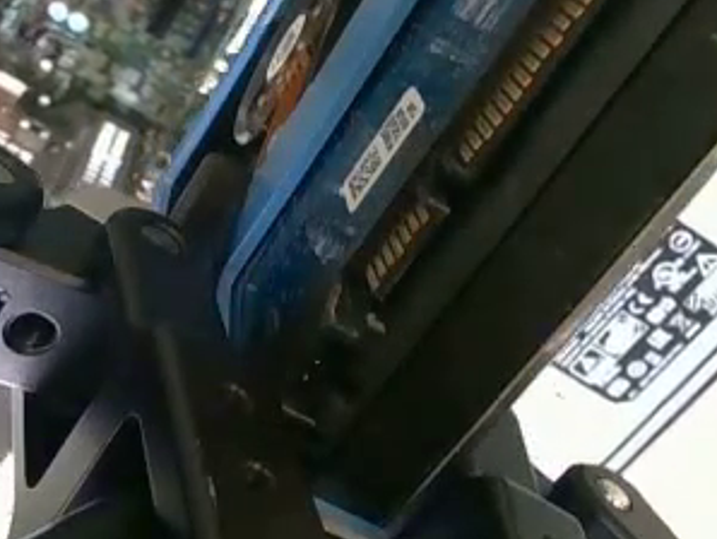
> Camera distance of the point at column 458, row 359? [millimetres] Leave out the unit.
101
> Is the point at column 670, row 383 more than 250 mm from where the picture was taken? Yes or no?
Yes.
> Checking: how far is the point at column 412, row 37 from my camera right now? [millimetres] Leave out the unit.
114
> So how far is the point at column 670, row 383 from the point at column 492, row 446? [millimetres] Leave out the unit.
241
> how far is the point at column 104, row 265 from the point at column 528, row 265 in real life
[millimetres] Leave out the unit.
46
